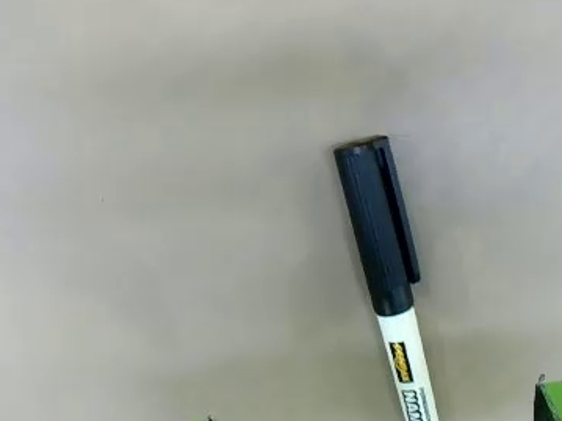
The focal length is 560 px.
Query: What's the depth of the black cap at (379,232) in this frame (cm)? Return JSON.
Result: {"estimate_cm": 16.0}
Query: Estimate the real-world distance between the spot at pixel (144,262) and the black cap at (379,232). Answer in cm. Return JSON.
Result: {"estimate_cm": 7.6}
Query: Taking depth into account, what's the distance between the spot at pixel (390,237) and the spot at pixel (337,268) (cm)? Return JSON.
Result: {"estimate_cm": 2.2}
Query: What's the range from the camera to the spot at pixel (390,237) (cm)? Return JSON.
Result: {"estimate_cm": 16.1}
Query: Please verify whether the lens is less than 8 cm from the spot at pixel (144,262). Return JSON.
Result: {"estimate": false}
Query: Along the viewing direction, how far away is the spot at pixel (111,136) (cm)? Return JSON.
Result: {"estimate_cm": 17.3}
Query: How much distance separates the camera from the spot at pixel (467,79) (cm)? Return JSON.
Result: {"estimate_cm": 15.9}
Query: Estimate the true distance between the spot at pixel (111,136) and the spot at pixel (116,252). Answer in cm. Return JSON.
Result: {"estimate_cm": 3.8}
